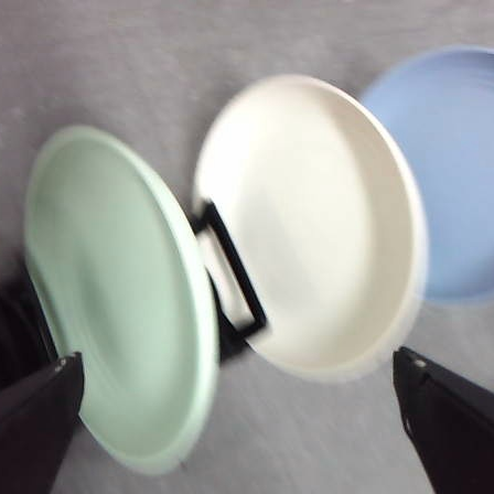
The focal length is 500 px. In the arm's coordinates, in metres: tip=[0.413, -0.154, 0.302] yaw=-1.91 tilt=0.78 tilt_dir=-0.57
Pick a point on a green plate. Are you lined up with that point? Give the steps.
Green plate: pixel (117, 272)
Spot straight below the gripper: (181, 431)
Error right in the image ~ -0.039 m
Error up in the image ~ 0.093 m
Image right, in the arm's axes = (cos(yaw), sin(yaw)) = (cos(-1.91), sin(-1.91)) = (-0.333, -0.943)
Image up, in the arm's axes = (-sin(yaw), cos(yaw)) = (0.943, -0.333)
Move = error right * image right + error up * image up = -0.039 * (-0.333, -0.943) + 0.093 * (0.943, -0.333) = (0.101, 0.006) m
Target = tip + move = (0.413, -0.154) + (0.101, 0.006) = (0.514, -0.148) m
Distance to move = sqrt(0.101**2 + 0.006**2) = 0.101 m
Lined up (within 0.02 m)? 0.101 >= 0.02, so no
